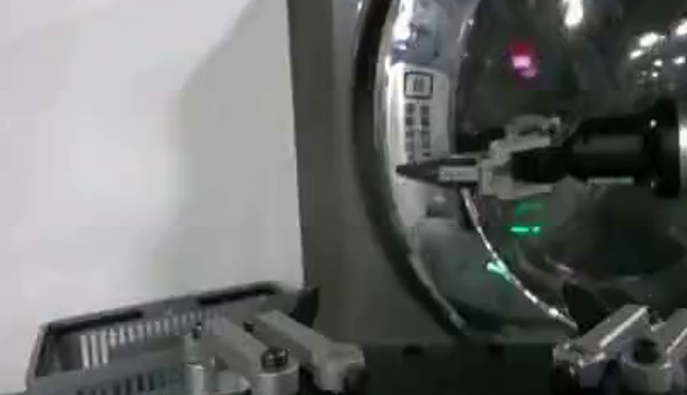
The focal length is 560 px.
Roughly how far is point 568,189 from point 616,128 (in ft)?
0.705

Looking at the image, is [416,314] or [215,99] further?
[215,99]

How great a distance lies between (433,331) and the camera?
1.773ft

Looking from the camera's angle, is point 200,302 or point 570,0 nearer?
point 570,0

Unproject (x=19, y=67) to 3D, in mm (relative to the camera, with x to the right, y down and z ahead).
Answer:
(-621, -255, 1168)

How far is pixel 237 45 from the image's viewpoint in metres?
1.205

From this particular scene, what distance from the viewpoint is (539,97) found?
21.74 inches

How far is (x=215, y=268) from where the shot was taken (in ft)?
4.046

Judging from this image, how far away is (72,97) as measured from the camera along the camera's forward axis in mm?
1183

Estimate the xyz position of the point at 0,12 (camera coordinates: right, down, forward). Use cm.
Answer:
(-65.0, -35.7, 115.3)

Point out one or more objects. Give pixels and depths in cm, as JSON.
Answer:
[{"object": "door", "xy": [641, 31], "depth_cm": 54.1}]

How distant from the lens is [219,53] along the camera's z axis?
120.2cm

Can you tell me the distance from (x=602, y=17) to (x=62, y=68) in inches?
40.70

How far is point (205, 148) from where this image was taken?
1.217 meters

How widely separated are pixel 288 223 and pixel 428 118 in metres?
0.784

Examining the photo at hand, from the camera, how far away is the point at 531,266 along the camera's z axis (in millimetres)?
548

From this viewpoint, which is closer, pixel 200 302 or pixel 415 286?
pixel 415 286

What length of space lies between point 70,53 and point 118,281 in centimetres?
46.6
